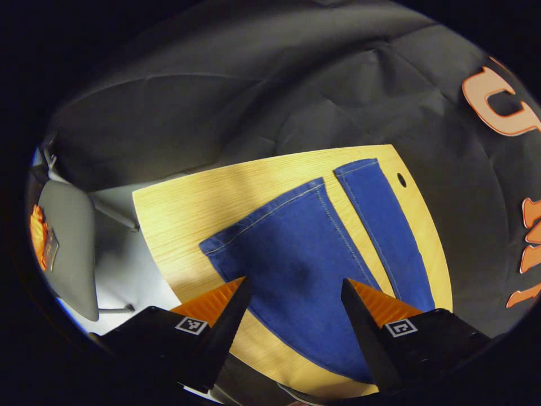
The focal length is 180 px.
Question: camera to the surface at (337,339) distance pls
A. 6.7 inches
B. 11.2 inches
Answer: A.

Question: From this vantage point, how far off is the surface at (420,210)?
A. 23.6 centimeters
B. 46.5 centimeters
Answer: B.

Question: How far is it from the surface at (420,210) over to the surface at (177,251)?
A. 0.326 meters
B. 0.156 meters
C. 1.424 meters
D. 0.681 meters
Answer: D.

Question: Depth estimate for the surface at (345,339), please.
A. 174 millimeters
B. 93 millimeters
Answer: A.

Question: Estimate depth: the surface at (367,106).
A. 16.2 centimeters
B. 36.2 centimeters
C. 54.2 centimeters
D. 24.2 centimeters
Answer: C.

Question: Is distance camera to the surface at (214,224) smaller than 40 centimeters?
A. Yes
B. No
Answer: A.

